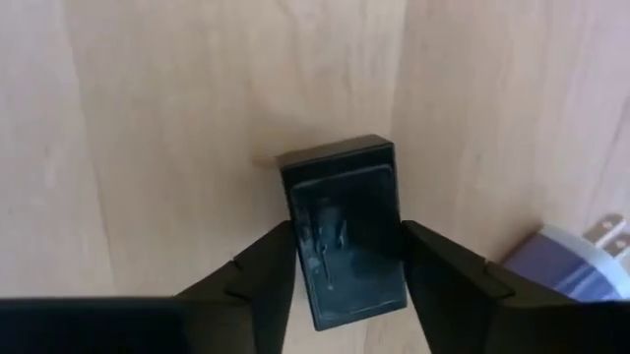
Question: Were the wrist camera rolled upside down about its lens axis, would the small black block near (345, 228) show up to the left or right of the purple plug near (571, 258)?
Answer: Right

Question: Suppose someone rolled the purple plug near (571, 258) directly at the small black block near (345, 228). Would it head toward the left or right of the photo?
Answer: Left

